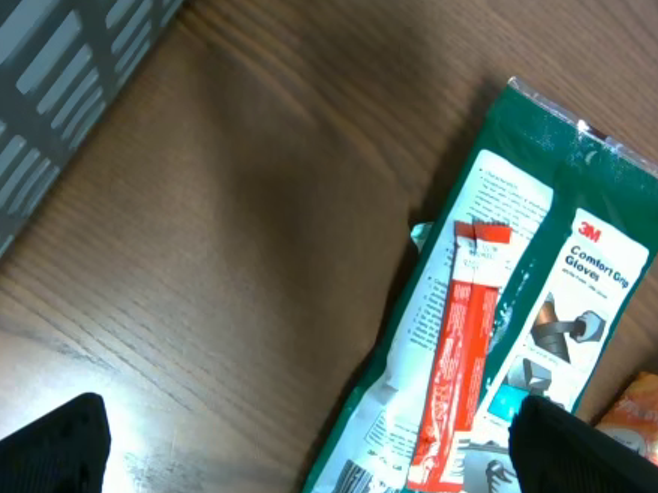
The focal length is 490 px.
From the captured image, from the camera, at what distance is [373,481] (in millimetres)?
275

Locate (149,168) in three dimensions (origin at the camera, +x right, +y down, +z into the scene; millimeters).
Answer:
(-101, -44, 268)

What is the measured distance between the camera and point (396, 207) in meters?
0.306

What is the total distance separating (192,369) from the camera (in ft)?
0.882

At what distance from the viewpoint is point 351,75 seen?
0.302 m

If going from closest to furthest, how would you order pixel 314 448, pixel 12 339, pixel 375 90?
pixel 12 339 < pixel 314 448 < pixel 375 90

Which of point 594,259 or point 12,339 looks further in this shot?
point 594,259

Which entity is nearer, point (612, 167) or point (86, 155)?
point (86, 155)

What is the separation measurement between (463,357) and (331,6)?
0.733ft

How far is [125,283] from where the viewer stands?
0.858ft

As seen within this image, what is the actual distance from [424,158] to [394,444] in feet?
0.568

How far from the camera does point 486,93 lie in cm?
32.6

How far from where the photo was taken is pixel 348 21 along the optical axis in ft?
0.995

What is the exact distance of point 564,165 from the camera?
28.4cm

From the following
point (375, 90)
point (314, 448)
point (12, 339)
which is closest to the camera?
point (12, 339)

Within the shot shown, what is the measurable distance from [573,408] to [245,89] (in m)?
0.273

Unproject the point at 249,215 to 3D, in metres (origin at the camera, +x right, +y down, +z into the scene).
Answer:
(-0.046, -0.018, 0.281)

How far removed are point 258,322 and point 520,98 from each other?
19.6cm

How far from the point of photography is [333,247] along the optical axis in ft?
0.964

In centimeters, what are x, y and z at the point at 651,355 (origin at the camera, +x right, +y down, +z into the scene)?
(22.7, 7.7, 35.1)

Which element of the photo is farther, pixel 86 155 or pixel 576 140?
pixel 576 140

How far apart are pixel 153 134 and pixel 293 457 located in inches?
7.96

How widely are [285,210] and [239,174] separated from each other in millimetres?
34
